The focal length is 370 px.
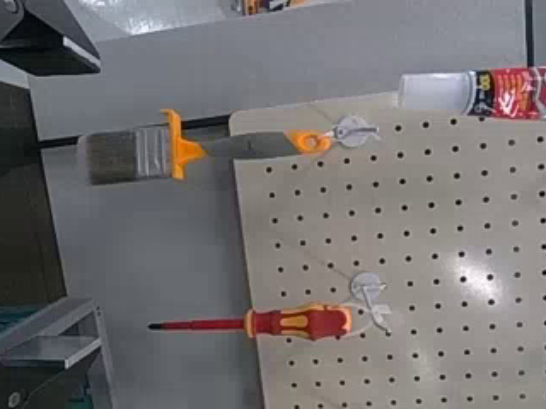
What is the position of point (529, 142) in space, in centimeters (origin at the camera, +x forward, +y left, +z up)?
(38.4, -27.0, 6.6)

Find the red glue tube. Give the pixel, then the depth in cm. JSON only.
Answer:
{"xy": [521, 91], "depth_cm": 28.3}

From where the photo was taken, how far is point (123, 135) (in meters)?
0.347

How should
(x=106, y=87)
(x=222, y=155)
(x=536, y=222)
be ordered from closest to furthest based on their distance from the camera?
1. (x=222, y=155)
2. (x=536, y=222)
3. (x=106, y=87)

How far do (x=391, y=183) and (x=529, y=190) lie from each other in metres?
0.145

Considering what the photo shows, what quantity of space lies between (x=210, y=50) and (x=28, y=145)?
260mm

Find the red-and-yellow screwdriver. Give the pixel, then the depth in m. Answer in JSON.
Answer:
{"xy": [265, 321], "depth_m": 0.350}

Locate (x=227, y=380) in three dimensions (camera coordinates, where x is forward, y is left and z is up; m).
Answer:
(0.489, 0.060, -0.236)

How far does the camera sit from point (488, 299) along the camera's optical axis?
16.00 inches

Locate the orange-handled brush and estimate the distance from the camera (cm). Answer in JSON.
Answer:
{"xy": [137, 157], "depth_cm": 34.3}

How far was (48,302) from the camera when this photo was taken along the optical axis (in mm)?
476

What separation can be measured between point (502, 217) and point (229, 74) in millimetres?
349

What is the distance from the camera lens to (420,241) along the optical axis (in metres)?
0.408

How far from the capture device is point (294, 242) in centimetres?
42.6

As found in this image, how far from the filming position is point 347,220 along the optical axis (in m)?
0.415

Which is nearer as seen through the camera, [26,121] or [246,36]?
[246,36]

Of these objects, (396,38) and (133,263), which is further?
(133,263)

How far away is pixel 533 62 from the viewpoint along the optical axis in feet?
1.343

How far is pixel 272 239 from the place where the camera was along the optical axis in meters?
0.428

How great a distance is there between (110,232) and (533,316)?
517mm
